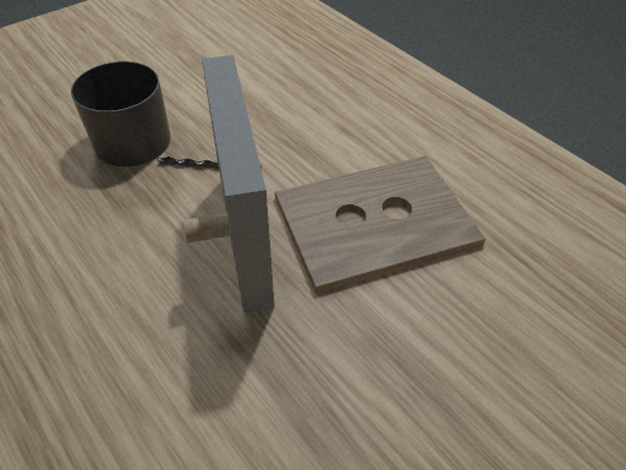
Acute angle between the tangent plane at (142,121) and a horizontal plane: 89°
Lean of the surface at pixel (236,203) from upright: 0°
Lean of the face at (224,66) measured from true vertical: 90°
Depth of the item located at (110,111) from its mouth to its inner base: 0.06 meters
